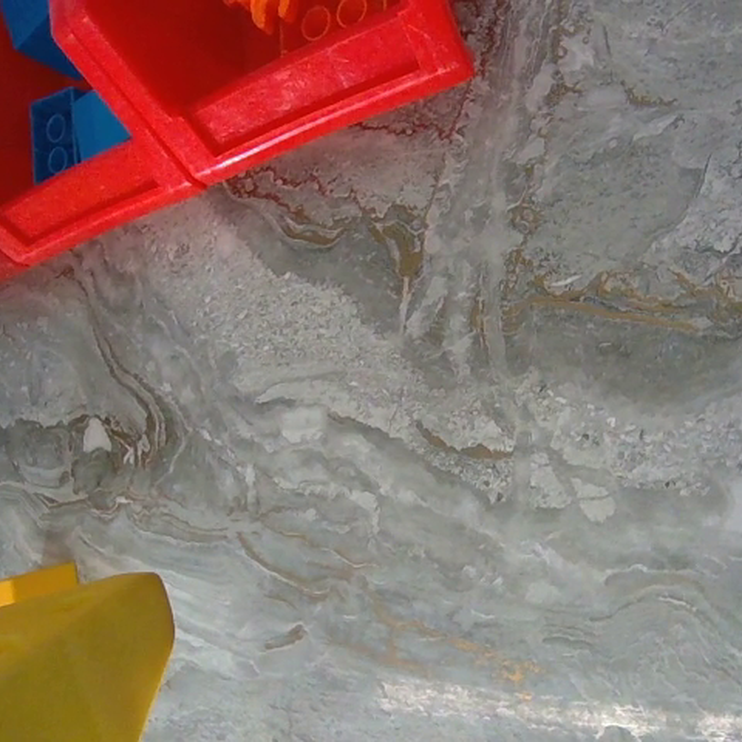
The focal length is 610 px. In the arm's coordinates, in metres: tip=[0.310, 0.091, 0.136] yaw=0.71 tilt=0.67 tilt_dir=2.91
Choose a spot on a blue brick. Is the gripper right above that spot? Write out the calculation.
Blue brick: at (40, 45)
Spot straight below the gripper: (614, 501)
Gap right in the picture ≈ -0.252 m
Gap up in the picture ≈ 0.209 m
Picture right, in the arm's axes = (cos(yaw), sin(yaw)) = (cos(0.71), sin(0.71)) = (0.758, 0.652)
Picture up, in the arm's axes = (-sin(yaw), cos(yaw)) = (-0.652, 0.758)
Move = gap right × picture right + gap up × picture up = -0.252 × (0.758, 0.652) + 0.209 × (-0.652, 0.758) = (-0.327, -0.006) m
Target = tip + move = (0.310, 0.091) + (-0.327, -0.006) = (-0.017, 0.085) m
Distance to move = √((-0.327)² + (-0.006)²) = 0.327 m
Lined up (within 0.02 m)? 0.327 ≥ 0.02, so no
